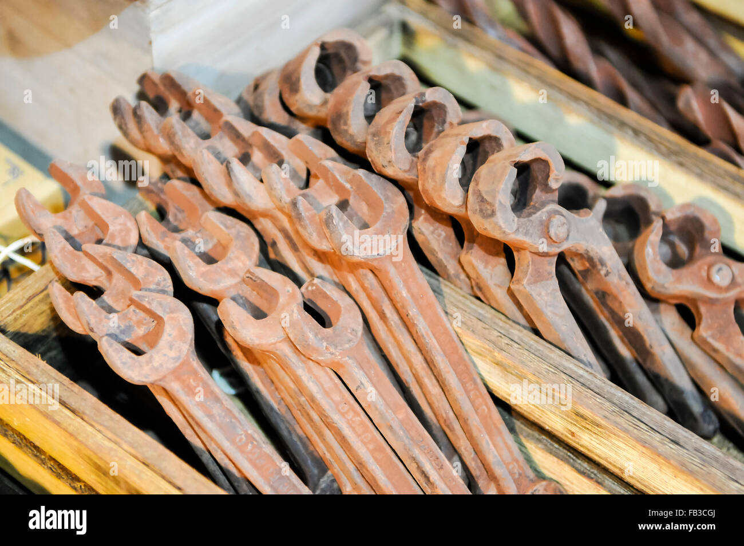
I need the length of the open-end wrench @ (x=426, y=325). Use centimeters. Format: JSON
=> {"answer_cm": 14.5}
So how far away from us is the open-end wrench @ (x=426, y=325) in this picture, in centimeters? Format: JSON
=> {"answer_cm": 44.3}
